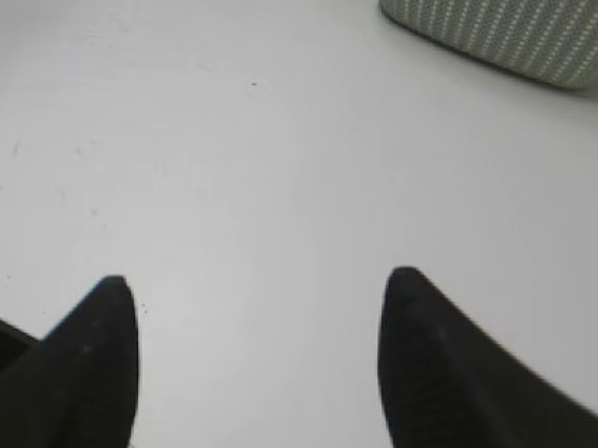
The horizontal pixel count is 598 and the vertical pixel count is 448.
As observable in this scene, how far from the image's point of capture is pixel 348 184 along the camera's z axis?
42.9cm

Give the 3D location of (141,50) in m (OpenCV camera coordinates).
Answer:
(-0.110, -0.121, 0.477)

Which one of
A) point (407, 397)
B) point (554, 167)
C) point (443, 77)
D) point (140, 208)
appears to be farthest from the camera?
point (443, 77)

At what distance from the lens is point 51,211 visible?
0.397m

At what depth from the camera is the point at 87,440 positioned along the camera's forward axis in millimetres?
90

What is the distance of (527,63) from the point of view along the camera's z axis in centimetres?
48.3

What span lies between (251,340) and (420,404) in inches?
10.54

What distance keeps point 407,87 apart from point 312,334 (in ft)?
0.662

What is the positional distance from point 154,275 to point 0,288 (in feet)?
0.263

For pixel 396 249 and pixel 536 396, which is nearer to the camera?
pixel 536 396

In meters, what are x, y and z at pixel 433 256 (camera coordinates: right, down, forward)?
(0.077, 0.018, 0.405)

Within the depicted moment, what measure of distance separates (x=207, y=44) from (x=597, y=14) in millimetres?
253

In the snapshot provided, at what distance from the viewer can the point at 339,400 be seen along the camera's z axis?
1.155 ft

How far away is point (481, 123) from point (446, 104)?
2.7 centimetres

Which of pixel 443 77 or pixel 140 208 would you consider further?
pixel 443 77

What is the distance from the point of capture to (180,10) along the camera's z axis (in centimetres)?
50.6

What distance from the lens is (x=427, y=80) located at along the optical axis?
490 millimetres

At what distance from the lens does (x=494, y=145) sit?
459mm

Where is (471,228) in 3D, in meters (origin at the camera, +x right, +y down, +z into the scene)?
(0.102, 0.002, 0.420)

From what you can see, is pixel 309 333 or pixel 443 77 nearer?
pixel 309 333

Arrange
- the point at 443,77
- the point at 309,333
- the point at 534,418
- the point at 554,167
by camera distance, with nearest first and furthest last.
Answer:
the point at 534,418
the point at 309,333
the point at 554,167
the point at 443,77

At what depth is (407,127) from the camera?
1.515ft

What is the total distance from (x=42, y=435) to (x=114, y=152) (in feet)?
1.206
